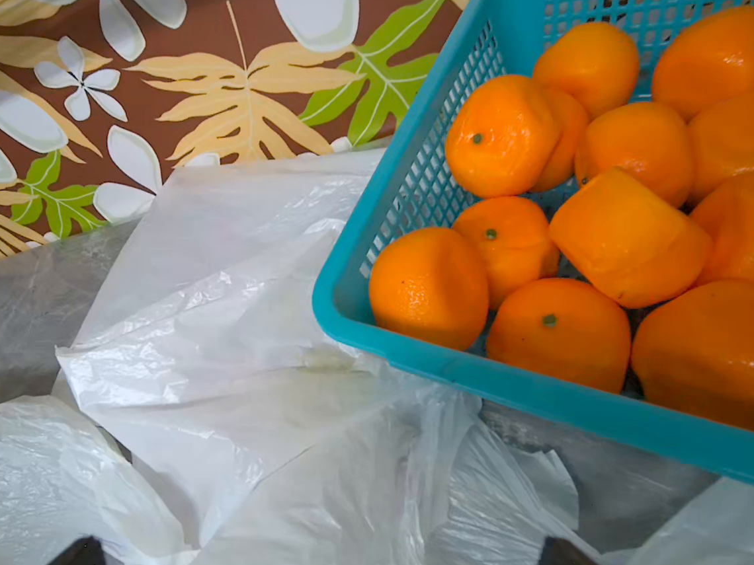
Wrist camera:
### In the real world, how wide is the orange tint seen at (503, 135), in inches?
2.6 in

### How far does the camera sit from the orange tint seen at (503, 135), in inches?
11.3 in

